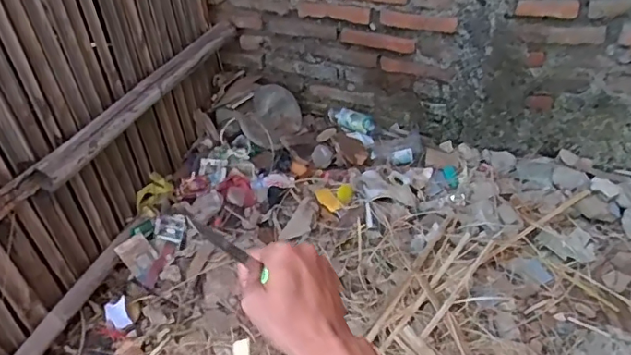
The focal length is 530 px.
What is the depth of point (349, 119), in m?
1.586
